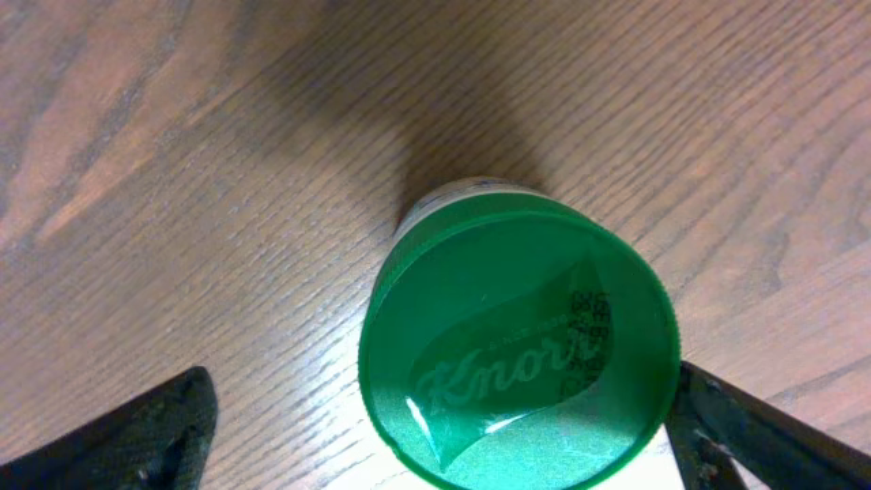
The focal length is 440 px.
- Report fingertip-to-green Knorr lid range.
- Around 1.0 inches to the green Knorr lid.
